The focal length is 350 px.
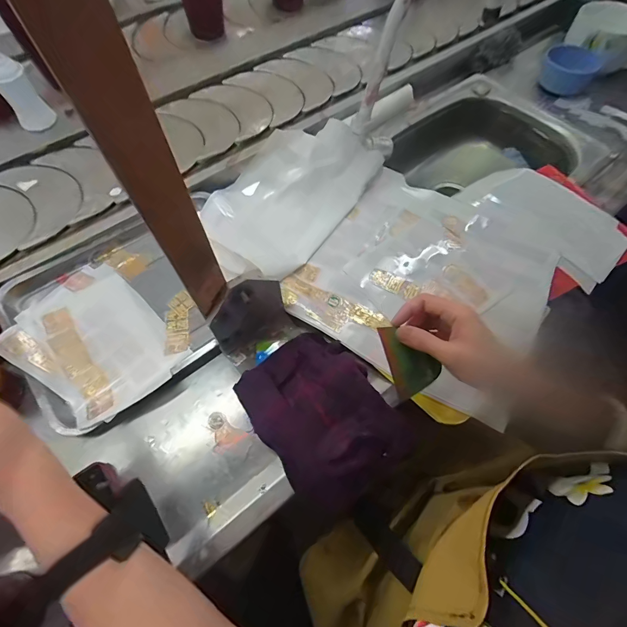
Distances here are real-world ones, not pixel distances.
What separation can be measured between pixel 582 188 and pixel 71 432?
0.902 m

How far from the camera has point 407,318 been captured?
1.245 feet

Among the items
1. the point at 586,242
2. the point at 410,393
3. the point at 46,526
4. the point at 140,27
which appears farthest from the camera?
the point at 140,27

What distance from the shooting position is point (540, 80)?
2.710 ft

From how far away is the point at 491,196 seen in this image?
24.98 inches

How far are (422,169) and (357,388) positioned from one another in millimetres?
579

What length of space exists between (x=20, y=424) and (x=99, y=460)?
0.144m

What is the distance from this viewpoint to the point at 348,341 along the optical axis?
478 millimetres

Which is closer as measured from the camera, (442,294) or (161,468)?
(161,468)

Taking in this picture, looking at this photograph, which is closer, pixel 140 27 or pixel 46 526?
pixel 46 526

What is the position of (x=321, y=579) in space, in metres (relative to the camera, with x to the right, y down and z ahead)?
(0.010, 0.338, 0.443)

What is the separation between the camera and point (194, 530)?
385 millimetres

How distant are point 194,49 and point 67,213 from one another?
1.613 feet

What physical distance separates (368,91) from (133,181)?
1.498ft

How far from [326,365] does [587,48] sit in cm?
102.3

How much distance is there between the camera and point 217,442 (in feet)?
1.407

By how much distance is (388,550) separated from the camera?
0.415 m

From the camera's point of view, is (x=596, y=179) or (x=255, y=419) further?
(x=596, y=179)

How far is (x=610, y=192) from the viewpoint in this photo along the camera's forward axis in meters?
0.655

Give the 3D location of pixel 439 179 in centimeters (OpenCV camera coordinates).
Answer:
(28.2, -29.9, 77.9)

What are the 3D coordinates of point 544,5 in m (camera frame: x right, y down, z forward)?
(0.680, -0.906, 1.027)

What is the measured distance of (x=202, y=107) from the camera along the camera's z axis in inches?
26.56

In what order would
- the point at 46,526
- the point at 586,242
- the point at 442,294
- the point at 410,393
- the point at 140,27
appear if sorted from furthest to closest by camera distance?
the point at 140,27 → the point at 586,242 → the point at 442,294 → the point at 410,393 → the point at 46,526
